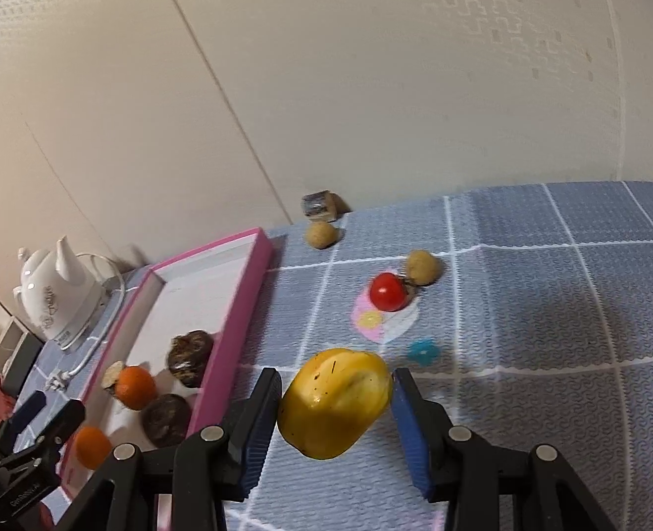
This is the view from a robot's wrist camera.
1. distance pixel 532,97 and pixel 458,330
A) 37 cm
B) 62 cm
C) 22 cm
C
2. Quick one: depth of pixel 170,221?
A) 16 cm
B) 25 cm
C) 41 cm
C
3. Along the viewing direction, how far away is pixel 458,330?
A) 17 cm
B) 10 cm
A
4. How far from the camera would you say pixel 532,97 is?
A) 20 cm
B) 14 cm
A
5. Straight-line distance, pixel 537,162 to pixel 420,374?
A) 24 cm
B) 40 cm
A
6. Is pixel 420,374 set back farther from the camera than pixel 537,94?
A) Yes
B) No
B
